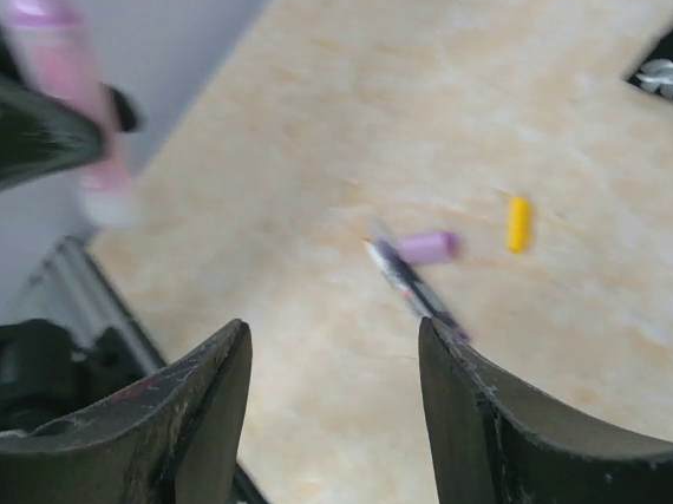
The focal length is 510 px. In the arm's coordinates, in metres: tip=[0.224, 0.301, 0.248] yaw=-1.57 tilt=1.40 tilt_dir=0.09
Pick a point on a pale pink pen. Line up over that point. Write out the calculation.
Pale pink pen: at (44, 23)
Spot straight below the gripper: (516, 443)
Error right in the picture ≈ -0.055 m
Error up in the picture ≈ 0.079 m
Picture right, in the arm's axes = (cos(yaw), sin(yaw)) = (cos(-1.57), sin(-1.57)) = (0.001, -1.000)
Picture up, in the arm's axes = (-sin(yaw), cos(yaw)) = (1.000, 0.001)
Move = error right · picture right + error up · picture up = -0.055 · (0.001, -1.000) + 0.079 · (1.000, 0.001) = (0.079, 0.055) m
Goal = tip + move = (0.224, 0.301) + (0.079, 0.055) = (0.303, 0.356) m
Distance to move = √(0.079² + 0.055²) = 0.096 m
Lined up to begin with (within 0.02 m)? 0.096 ≥ 0.02, so no
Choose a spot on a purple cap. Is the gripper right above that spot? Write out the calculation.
Purple cap: at (433, 247)
Spot straight below the gripper: (516, 443)
Error right in the picture ≈ -0.035 m
Error up in the picture ≈ 0.142 m
Picture right, in the arm's axes = (cos(yaw), sin(yaw)) = (cos(-1.57), sin(-1.57)) = (0.001, -1.000)
Picture up, in the arm's axes = (-sin(yaw), cos(yaw)) = (1.000, 0.001)
Move = error right · picture right + error up · picture up = -0.035 · (0.001, -1.000) + 0.142 · (1.000, 0.001) = (0.142, 0.035) m
Goal = tip + move = (0.224, 0.301) + (0.142, 0.035) = (0.366, 0.336) m
Distance to move = √(0.142² + 0.035²) = 0.146 m
Lined up (within 0.02 m)? 0.146 ≥ 0.02, so no
